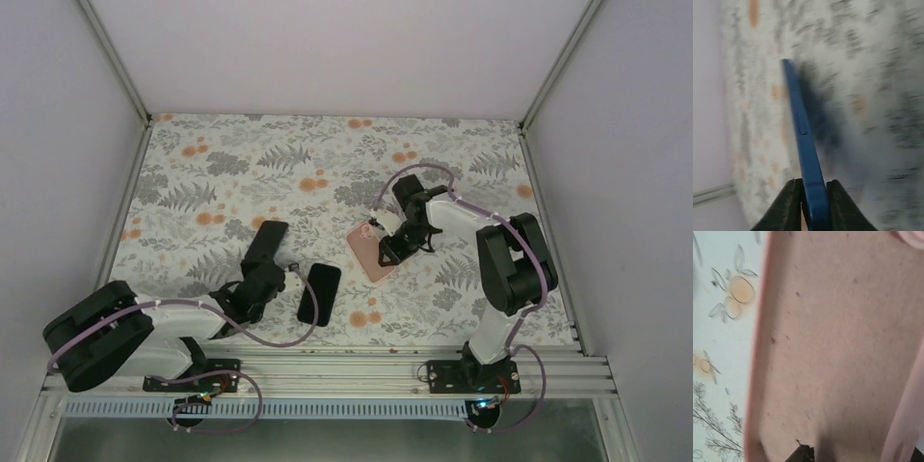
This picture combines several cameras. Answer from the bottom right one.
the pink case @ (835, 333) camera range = 0.10 m
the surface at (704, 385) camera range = 0.15 m
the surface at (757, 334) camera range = 0.12 m
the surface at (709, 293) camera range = 0.13 m
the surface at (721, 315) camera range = 0.13 m
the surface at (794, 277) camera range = 0.10 m
